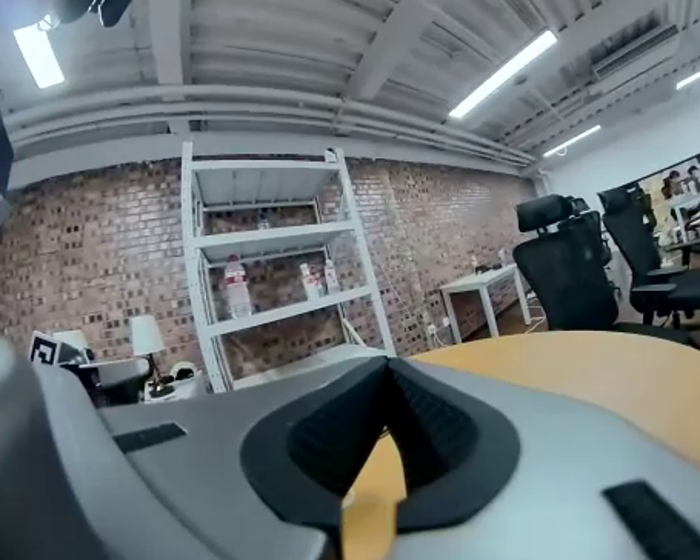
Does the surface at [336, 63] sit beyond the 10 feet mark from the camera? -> No
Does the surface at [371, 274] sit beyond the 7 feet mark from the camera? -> No
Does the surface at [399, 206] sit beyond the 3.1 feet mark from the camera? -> Yes
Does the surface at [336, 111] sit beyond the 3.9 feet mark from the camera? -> Yes
